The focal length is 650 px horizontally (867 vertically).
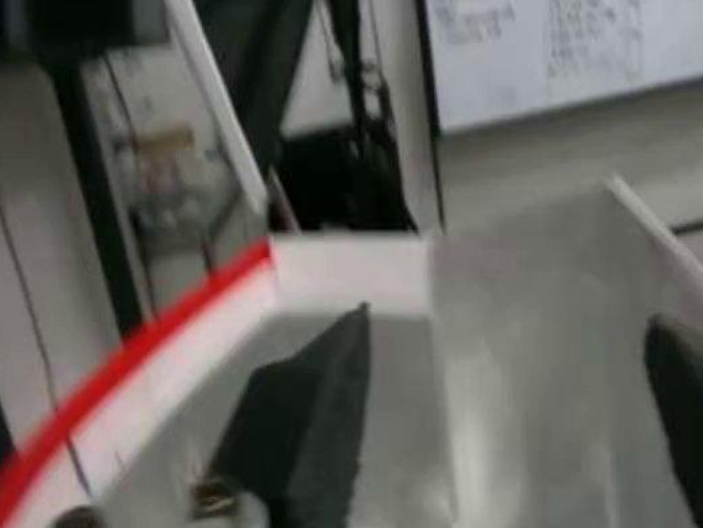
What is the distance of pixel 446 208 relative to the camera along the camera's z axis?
264.8cm

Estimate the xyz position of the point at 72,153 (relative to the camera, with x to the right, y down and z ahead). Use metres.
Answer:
(-0.474, -0.140, 1.224)

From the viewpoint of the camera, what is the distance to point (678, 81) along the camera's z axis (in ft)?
7.770

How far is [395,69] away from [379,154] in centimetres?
48.7

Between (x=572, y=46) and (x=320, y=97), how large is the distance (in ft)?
3.007

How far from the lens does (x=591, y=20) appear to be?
230.0 centimetres

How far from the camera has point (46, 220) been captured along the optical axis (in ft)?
3.636

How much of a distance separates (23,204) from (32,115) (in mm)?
128

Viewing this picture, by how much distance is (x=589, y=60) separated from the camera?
91.82 inches

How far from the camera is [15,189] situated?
1039 millimetres

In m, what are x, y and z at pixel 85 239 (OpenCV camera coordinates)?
(-0.454, -0.028, 1.214)

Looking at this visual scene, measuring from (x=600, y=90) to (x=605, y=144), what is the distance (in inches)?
12.11

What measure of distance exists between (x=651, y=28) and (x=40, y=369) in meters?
2.169

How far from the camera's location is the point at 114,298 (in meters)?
1.271

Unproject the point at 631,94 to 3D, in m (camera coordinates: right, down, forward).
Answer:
(1.067, -0.489, 2.383)

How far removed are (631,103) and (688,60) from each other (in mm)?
275

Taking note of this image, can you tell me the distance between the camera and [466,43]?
230.3cm

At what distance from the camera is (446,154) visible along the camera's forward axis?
260.6cm
